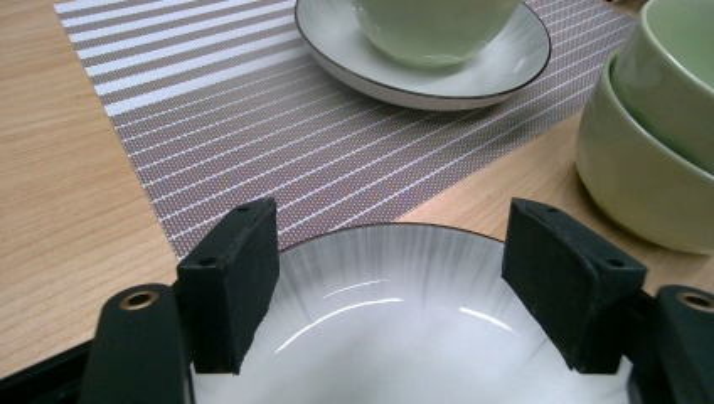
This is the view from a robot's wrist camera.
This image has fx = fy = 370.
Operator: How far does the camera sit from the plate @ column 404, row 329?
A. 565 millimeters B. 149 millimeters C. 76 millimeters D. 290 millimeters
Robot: B
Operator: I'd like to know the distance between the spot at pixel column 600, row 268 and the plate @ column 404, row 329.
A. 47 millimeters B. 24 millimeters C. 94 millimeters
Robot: C
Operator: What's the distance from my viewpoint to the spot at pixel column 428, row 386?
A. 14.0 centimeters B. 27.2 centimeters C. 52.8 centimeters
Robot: A
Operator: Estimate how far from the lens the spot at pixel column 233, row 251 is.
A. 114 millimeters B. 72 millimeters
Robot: B
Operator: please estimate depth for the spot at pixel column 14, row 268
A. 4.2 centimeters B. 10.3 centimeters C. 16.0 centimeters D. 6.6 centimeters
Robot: C
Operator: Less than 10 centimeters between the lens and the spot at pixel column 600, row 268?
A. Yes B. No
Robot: A
